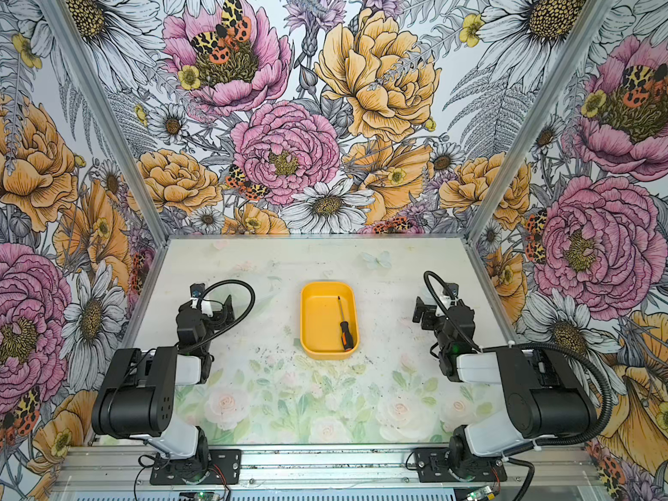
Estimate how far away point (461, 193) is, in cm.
114.3
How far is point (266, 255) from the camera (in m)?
1.201
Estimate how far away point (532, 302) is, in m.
0.963
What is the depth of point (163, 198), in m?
1.145
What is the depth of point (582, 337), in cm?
79.0
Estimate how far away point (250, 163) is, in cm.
104.5
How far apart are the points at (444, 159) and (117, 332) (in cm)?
114.9
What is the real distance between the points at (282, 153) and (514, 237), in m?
0.784
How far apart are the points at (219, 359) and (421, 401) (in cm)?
56.3
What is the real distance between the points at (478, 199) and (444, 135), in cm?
30.9
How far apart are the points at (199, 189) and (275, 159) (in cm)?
29.2
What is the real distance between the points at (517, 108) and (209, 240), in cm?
107.3
